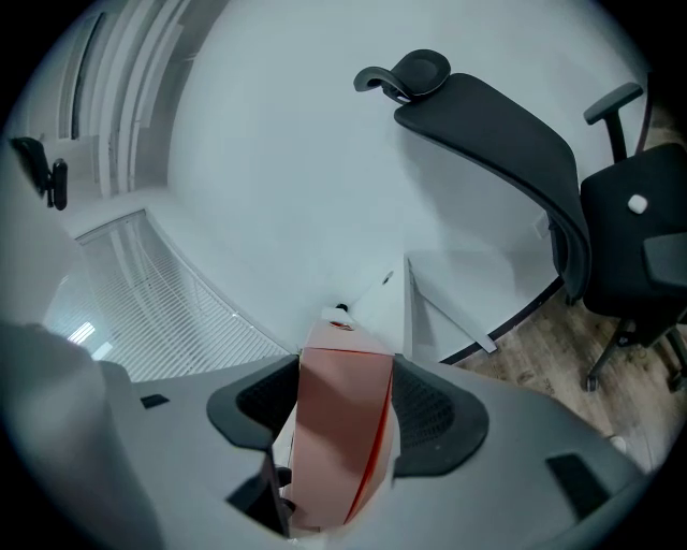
Q: Depth reading at pixel (476,349)? Round it.
A: The distance from the camera to pixel (476,349) is 73 centimeters.
Q: Depth reading at pixel (483,289)? Round it.
A: The distance from the camera to pixel (483,289) is 60 centimeters.
Q: Depth reading at pixel (395,207)? Round it.
A: The distance from the camera to pixel (395,207) is 58 centimeters.
Q: Depth reading at pixel (264,382)? Round it.
A: The distance from the camera to pixel (264,382) is 7 centimeters.
Q: Depth reading at pixel (304,168)? Round it.
A: The distance from the camera to pixel (304,168) is 60 centimeters.
Q: Depth reading at pixel (420,242)? Round it.
A: The distance from the camera to pixel (420,242) is 61 centimeters.
Q: Is pixel (206,231) out past 40 centimeters from the camera? Write 1 for yes and 0 for no.
A: 1
Q: Give an estimate of the distance between pixel (476,349) and pixel (264,382). Round it.
A: The distance from pixel (476,349) to pixel (264,382) is 109 centimeters.
